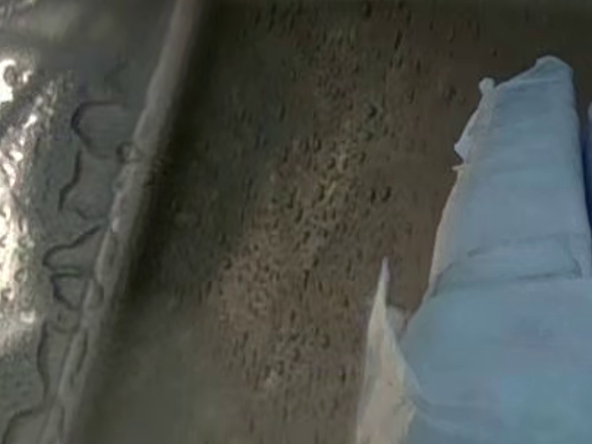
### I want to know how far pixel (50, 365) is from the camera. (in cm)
about 35.0 cm

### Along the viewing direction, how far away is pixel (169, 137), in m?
about 0.330 m

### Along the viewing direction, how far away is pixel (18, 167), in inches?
about 13.1 in

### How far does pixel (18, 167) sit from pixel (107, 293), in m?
about 0.051 m

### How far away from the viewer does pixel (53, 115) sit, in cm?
about 33.0 cm

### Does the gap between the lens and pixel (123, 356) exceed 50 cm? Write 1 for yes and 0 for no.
0

